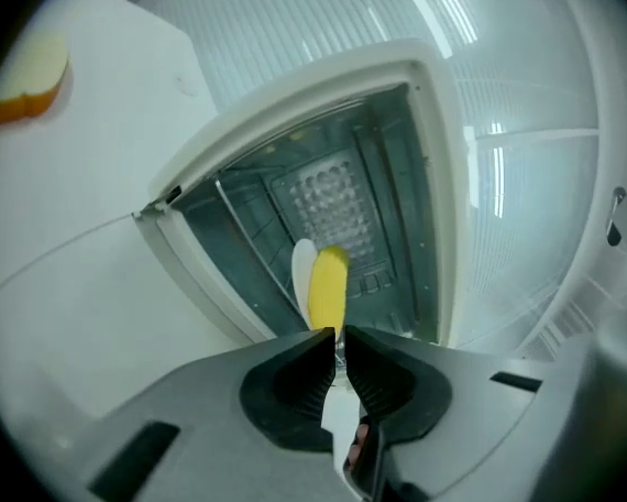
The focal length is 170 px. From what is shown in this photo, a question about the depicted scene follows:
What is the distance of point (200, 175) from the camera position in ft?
0.36

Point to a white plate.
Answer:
(301,273)

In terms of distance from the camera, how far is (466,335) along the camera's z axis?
25.60 inches

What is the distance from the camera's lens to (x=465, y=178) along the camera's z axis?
0.08m

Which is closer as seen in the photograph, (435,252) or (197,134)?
(197,134)

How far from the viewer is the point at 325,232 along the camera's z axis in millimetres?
375

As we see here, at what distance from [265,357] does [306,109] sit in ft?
0.44

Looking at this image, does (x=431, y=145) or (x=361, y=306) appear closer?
(x=431, y=145)

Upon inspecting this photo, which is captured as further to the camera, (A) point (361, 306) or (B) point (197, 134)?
(A) point (361, 306)

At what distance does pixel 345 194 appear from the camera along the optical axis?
0.33m

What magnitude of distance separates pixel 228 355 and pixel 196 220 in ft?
0.45

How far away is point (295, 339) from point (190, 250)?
0.431ft

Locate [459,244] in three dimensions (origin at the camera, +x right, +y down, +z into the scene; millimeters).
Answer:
(119, -4, 107)

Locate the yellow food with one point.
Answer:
(329, 287)

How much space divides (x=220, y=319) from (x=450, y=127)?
27.0 centimetres

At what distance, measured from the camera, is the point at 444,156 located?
0.08m

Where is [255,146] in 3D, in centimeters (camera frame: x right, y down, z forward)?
(-4.3, -7.5, 10.6)

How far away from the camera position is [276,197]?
0.33 m

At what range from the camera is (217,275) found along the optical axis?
0.530ft
